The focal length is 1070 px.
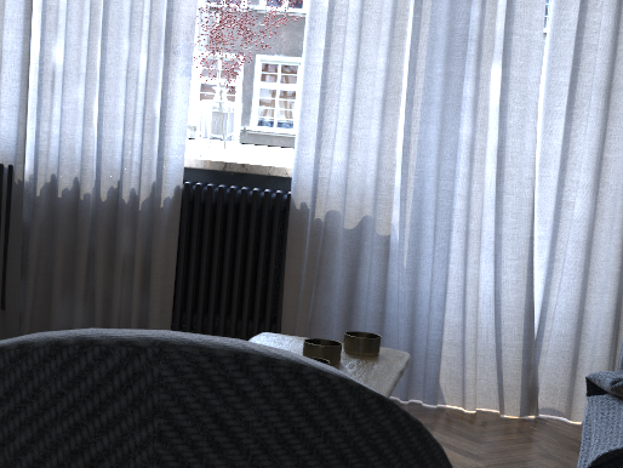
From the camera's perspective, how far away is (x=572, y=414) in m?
3.98

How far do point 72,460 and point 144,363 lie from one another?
3.1 inches

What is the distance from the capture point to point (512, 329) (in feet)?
13.0

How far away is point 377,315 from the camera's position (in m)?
4.06

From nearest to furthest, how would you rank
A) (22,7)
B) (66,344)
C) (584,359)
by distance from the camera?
(66,344) < (584,359) < (22,7)

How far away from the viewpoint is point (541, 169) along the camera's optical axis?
398 centimetres

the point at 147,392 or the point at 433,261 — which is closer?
the point at 147,392

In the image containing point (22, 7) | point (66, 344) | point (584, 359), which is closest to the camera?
point (66, 344)

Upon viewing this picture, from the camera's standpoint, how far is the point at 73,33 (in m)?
4.22

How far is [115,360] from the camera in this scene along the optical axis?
2.03 feet

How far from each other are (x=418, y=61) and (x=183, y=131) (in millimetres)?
950

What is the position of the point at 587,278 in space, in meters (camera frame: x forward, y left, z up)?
(3.94, -1.01, -0.16)

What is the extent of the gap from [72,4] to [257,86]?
82cm

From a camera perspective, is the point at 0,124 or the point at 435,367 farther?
the point at 0,124

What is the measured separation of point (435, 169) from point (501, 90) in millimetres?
369

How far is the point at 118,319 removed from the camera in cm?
426

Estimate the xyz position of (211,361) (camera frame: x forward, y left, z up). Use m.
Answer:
(0.62, 0.06, -0.07)

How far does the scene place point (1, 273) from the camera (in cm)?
441

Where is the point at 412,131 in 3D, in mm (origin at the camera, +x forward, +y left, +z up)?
(4000, -372, 375)

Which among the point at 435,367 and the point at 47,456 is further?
the point at 435,367

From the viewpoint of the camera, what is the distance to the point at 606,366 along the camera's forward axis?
3991mm

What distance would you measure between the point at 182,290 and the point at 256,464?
12.0ft

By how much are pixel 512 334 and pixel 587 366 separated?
0.99 ft
